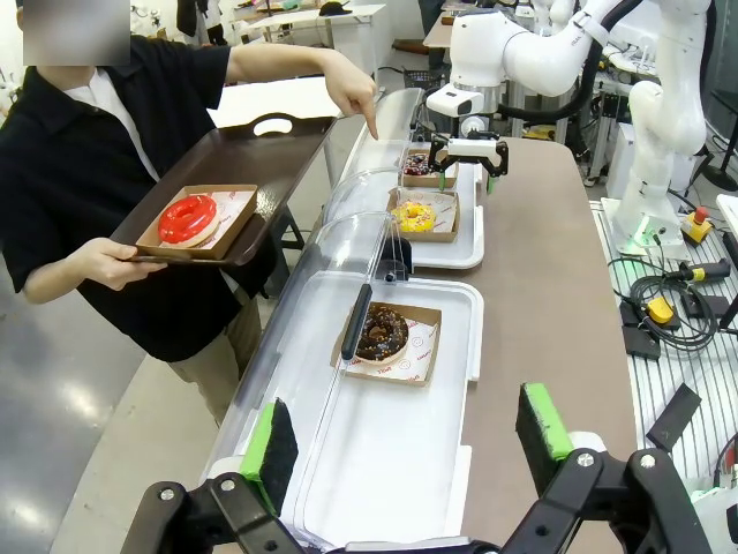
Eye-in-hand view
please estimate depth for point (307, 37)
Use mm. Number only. 3327
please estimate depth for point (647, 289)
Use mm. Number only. 820
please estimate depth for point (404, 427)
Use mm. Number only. 528
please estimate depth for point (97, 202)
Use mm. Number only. 531
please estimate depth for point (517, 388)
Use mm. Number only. 558
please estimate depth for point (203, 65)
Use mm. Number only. 648
